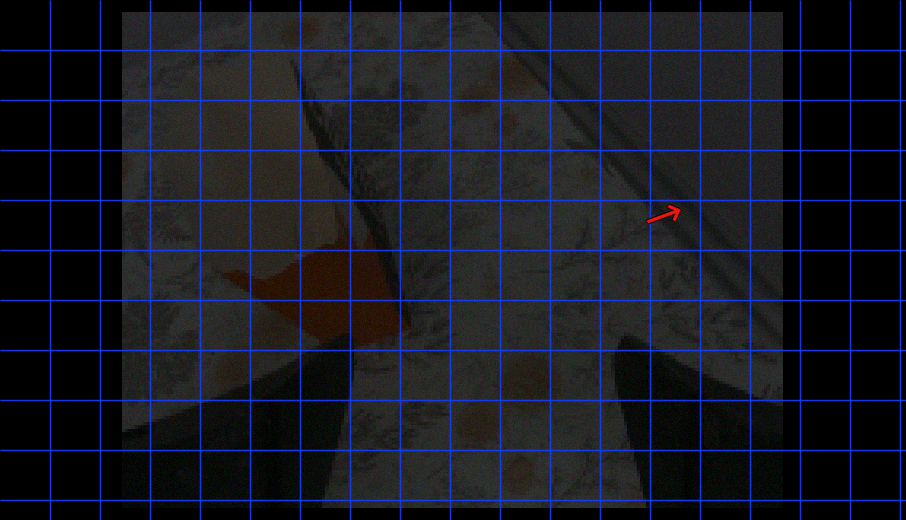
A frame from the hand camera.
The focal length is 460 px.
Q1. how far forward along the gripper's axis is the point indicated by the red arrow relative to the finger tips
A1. 17.3cm

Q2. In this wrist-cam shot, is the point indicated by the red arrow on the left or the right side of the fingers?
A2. Right

